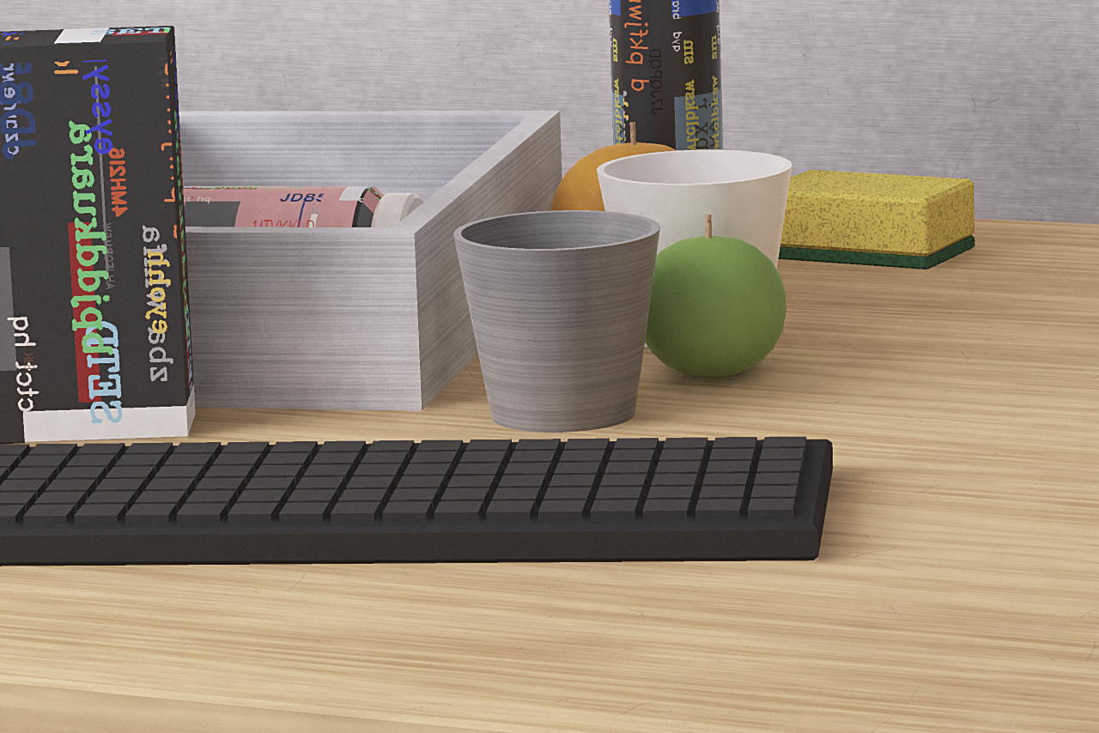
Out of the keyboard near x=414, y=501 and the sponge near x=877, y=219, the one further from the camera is the sponge.
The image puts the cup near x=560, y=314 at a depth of one hundred seventy-nine centimetres.
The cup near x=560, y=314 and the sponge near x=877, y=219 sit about thirty-five centimetres from each other.
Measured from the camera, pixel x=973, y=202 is two hundred fourteen centimetres away.
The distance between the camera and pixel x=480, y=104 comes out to two hundred sixty centimetres.
